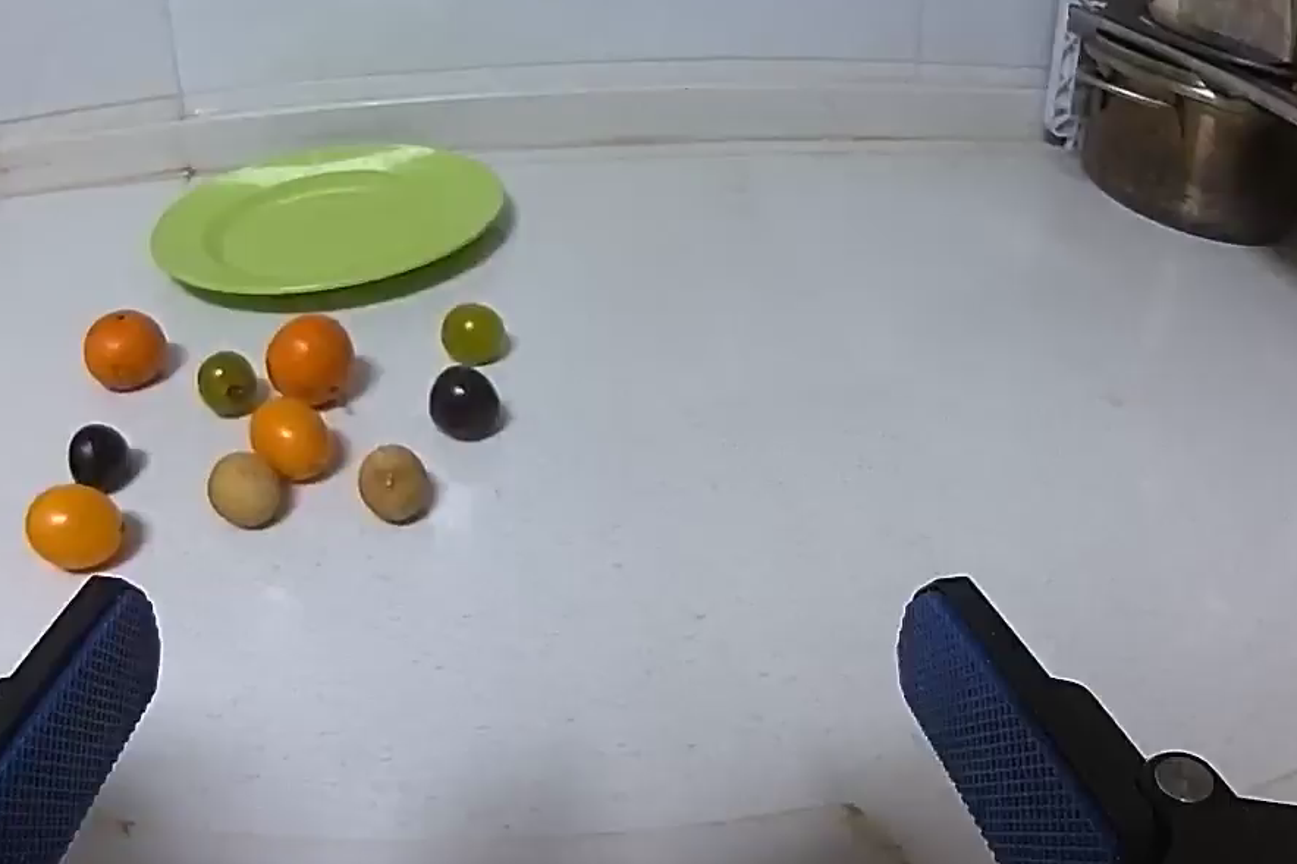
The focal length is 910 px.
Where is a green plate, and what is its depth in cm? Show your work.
Location: (339, 214)
Edge pixels: (151, 253), (500, 186)
Size in pixels = √((500 − 151)² + (253 − 186)²) = 355 px
Physical size ≈ 21.9 cm
Depth = focal length × physical size ÷ size in pixels = 910 × 21.9 ÷ 355 = 56.1 cm
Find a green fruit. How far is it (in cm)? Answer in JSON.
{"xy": [470, 333], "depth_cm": 41.4}
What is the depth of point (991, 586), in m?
0.28
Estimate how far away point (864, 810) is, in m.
0.21
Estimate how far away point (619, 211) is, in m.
0.57
